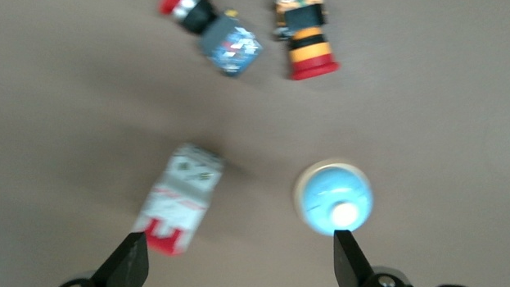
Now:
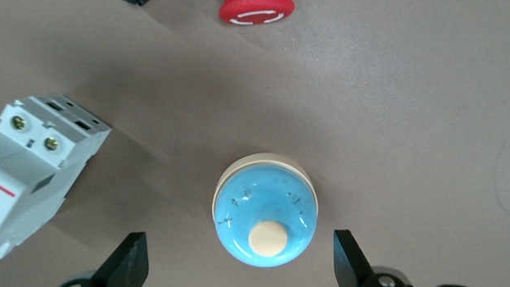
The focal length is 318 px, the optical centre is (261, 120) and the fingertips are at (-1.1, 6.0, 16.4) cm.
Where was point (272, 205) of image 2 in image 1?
[342, 193]
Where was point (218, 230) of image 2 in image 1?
[307, 215]
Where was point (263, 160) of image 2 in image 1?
[328, 164]
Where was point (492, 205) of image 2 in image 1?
[486, 171]
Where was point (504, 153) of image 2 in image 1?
[488, 134]
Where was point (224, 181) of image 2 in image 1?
[305, 183]
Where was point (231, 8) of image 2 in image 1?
[300, 76]
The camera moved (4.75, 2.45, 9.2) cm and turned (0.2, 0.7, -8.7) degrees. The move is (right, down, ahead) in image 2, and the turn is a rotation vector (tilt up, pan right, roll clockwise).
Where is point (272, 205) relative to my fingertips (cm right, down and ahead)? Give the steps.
In image 1: (342, 193)
Lens distortion: small
Corrected for the turn = (342, 193) rotated by (-0.2, -0.7, 8.7) degrees = (326, 205)
Parallax in x = 326 - 272 = 54 px
Pixels from centre = 326 - 261 = 65 px
Depth = (focal length * move right - pixels from centre * move ahead) / parallax = (318 * 4.75 - 65 * 9.2) / 54 = (1510.5 - 598) / 54 = 912.5 / 54 = 16.9 cm
Right of the camera = (x - centre x) * depth / focal length = (272 - 261) * 16.9 / 318 = 0.6 cm
Down from the camera = (y - centre y) * depth / focal length = (205 - 120) * 16.9 / 318 = 4.5 cm
Offset = (right, down, depth) - fingertips = (0.6, 4.5, 16.9) - (-1.1, 6.0, 16.4) = (1.7, -1.5, 0.5) cm
If I closed now, would that point be between the fingertips? maybe
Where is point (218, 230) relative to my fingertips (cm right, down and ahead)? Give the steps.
In image 1: (307, 215)
Lens distortion: small
Corrected for the turn = (307, 215) rotated by (-0.2, -0.7, 8.7) degrees = (288, 222)
Parallax in x = 288 - 218 = 70 px
Pixels from centre = 288 - 261 = 27 px
Depth = (focal length * move right - pixels from centre * move ahead) / parallax = (318 * 4.75 - 27 * 9.2) / 70 = (1510.5 - 248.4) / 70 = 1262.1 / 70 = 18.0 cm
Right of the camera = (x - centre x) * depth / focal length = (218 - 261) * 18.0 / 318 = -2.4 cm
Down from the camera = (y - centre y) * depth / focal length = (230 - 120) * 18.0 / 318 = 6.2 cm
Offset = (right, down, depth) - fingertips = (-2.4, 6.2, 18.0) - (-1.1, 6.0, 16.4) = (-1.3, 0.2, 1.6) cm
If I closed now, would that point be between the fingertips? no
